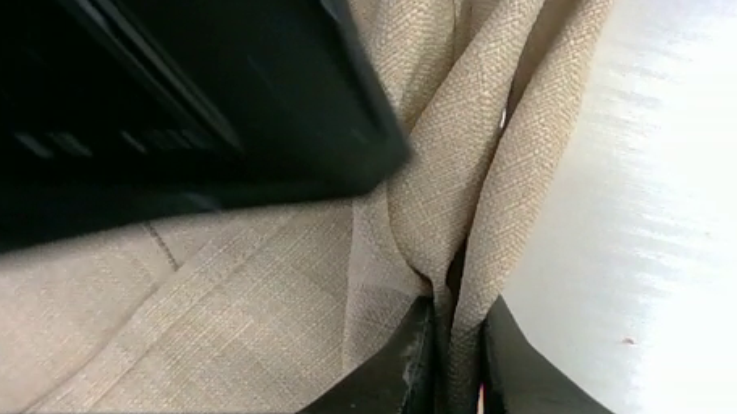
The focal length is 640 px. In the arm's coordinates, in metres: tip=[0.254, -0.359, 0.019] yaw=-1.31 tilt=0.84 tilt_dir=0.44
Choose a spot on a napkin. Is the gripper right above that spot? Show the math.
Napkin: at (261, 308)
Going straight down, the gripper lands at: (456, 308)
Offset right in the picture ≈ -0.053 m
Offset up in the picture ≈ -0.002 m
Picture right, in the arm's axes = (cos(yaw), sin(yaw)) = (cos(-1.31), sin(-1.31)) = (0.258, -0.966)
Picture up, in the arm's axes = (-sin(yaw), cos(yaw)) = (0.966, 0.258)
Move = offset right × picture right + offset up × picture up = -0.053 × (0.258, -0.966) + (-0.002) × (0.966, 0.258) = (-0.016, 0.051) m
Target = tip + move = (0.254, -0.359) + (-0.016, 0.051) = (0.238, -0.308) m
Length of the move = √((-0.016)² + 0.051²) = 0.053 m
Lined up (within 0.02 m)? 0.053 ≥ 0.02, so no
